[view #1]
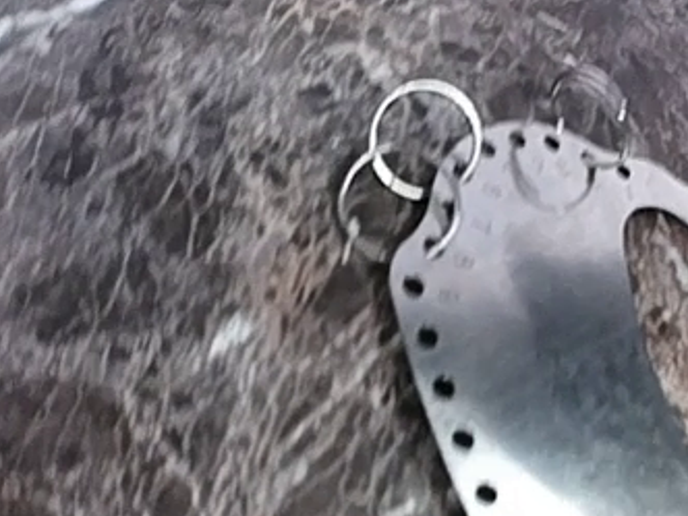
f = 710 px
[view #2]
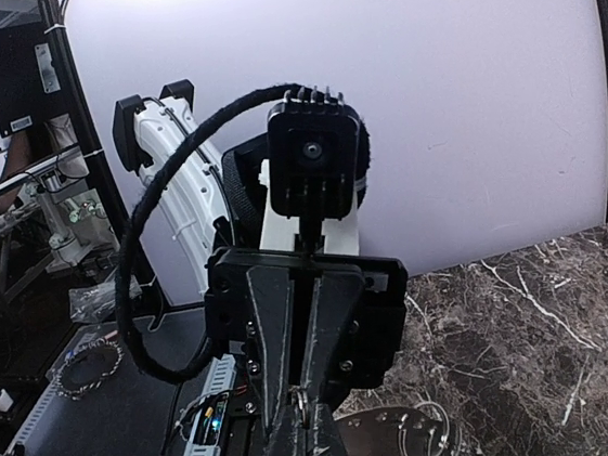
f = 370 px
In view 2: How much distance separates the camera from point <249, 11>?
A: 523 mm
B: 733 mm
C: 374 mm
A
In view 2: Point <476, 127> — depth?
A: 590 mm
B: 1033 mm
A
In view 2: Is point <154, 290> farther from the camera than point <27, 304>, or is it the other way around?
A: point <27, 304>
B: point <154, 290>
A
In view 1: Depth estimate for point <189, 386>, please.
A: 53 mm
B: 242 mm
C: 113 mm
C
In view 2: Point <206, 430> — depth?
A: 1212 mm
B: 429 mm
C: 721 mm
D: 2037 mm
B
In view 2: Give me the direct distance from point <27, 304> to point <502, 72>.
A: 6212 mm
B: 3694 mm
B
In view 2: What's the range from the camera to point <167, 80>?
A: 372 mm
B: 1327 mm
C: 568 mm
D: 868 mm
C
